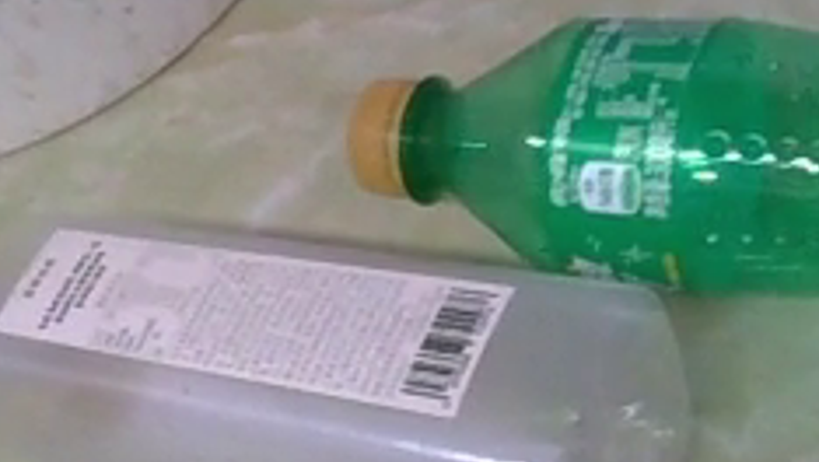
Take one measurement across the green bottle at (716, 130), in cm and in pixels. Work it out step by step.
True span ≈ 5.9 cm
Edges: (714, 292), (718, 23)
Span in pixels = √((718 - 714)² + (292 - 23)²) = 269 px
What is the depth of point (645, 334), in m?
0.269
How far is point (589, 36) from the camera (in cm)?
30.2
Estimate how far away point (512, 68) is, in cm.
31.8
